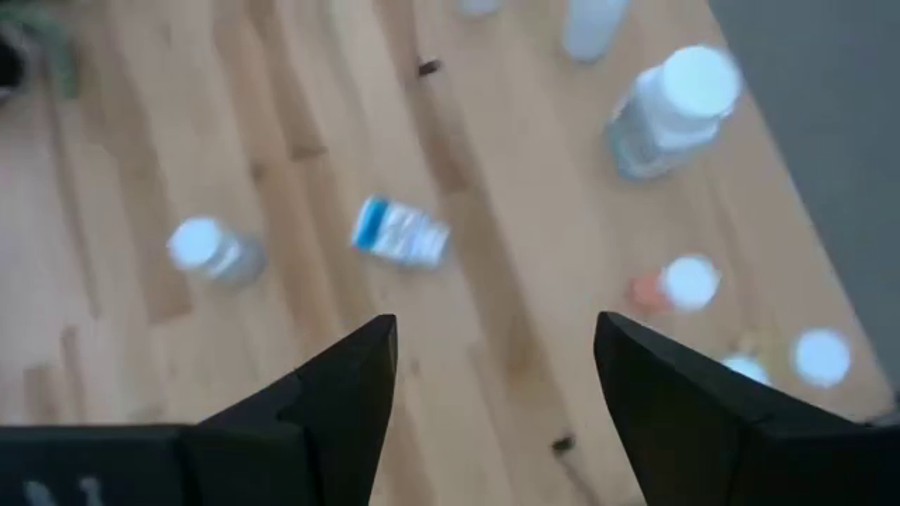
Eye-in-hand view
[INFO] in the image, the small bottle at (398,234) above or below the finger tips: Above
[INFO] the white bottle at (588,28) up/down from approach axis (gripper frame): Up 9.0 cm
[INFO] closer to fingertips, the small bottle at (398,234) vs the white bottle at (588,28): The white bottle
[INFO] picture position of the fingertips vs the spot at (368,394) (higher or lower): Higher
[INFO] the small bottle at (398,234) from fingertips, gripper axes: Left 6.5 cm; down 7.0 cm; forward 30.1 cm
